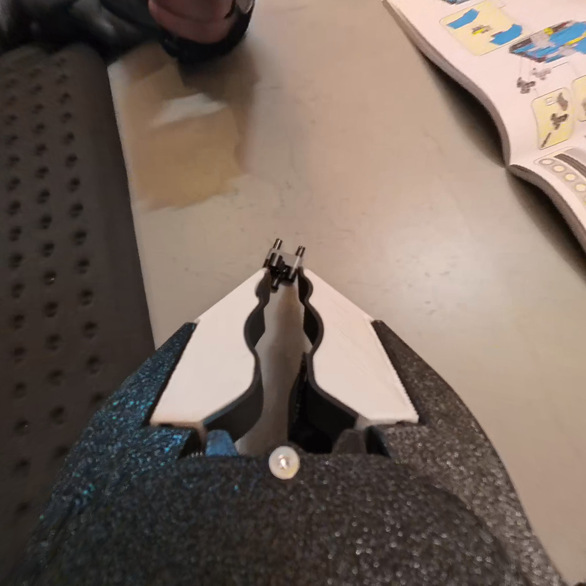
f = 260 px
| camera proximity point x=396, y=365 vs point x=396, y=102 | point x=396, y=365 |
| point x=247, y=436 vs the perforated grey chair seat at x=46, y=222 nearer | point x=247, y=436 |
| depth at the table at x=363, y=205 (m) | 0.178 |
